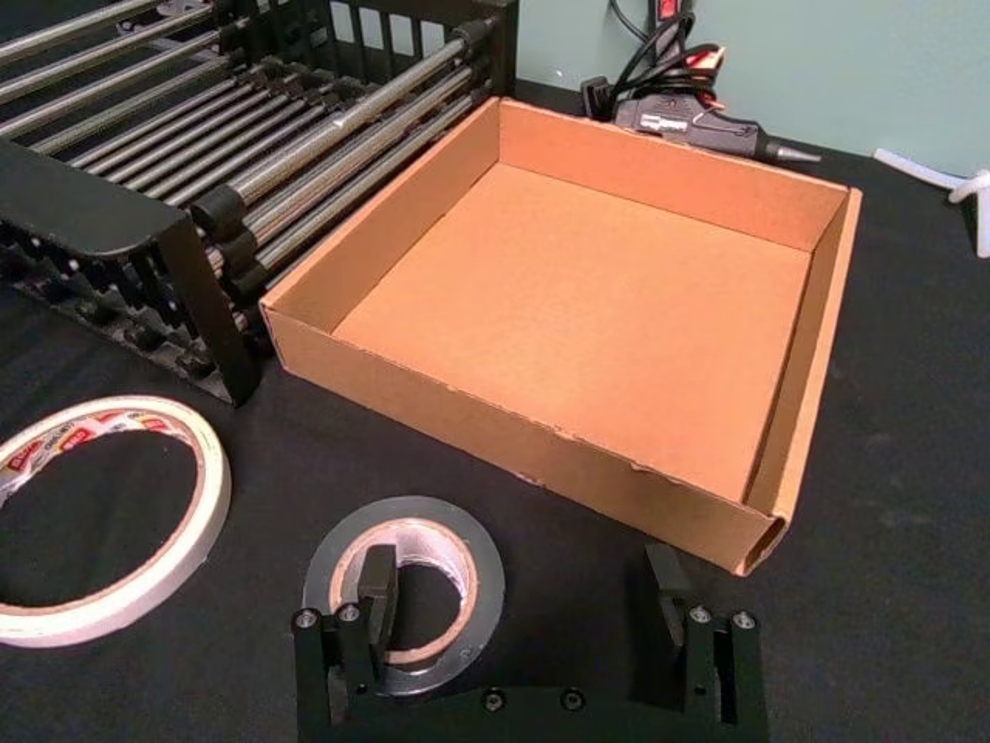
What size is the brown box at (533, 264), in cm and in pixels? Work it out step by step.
Actual size ≈ 20.2 cm
Edge pixels: (377, 194), (819, 392)
Size in pixels = √((819 − 377)² + (392 − 194)²) = 484 px
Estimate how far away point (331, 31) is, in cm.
38.6
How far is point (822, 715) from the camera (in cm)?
17.8
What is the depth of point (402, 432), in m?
0.242
